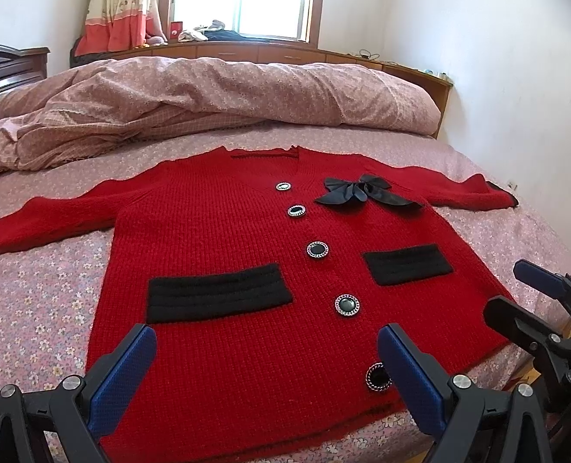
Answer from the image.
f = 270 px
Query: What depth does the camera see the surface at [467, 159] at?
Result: Approx. 69.3 cm.
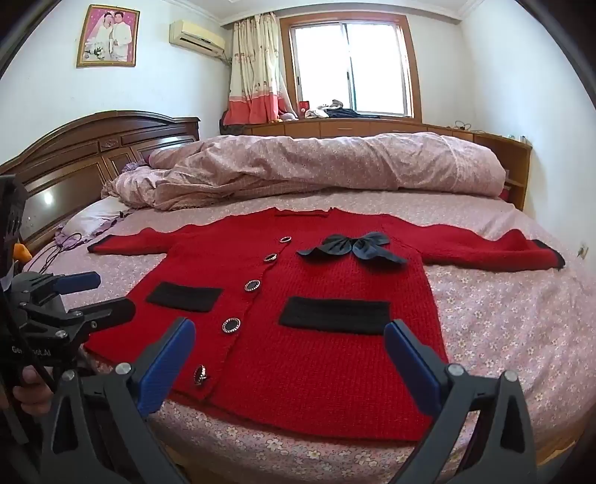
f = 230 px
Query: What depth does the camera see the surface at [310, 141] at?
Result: Approx. 62.6 cm.
